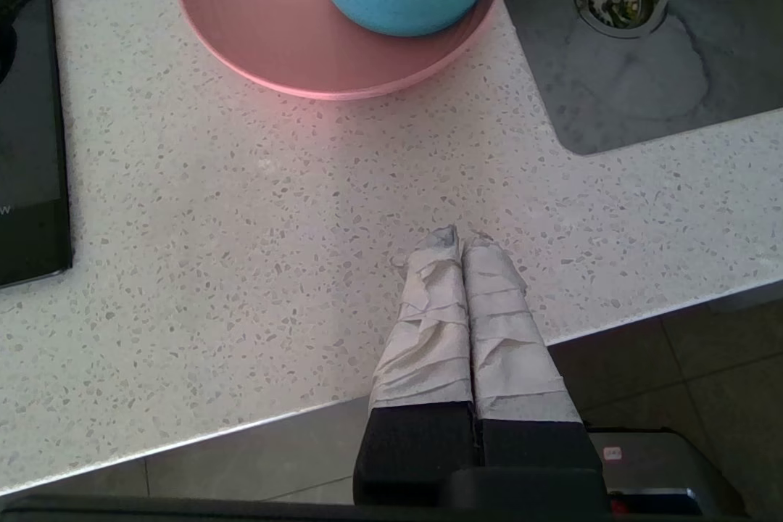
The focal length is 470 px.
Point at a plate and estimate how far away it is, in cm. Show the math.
Pixel: (293, 51)
Opposite edges: (208, 50), (465, 50)
Apparent size = 465 − 208 = 257 px
Actual size ≈ 14.8 cm
Distance = focal length × actual size / apparent size = 470 × 14.8 / 257 = 27.1 cm
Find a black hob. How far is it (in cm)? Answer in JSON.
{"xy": [2, 144], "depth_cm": 27.9}
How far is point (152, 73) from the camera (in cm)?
30.2
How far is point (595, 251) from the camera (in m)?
0.26
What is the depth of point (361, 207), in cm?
27.3
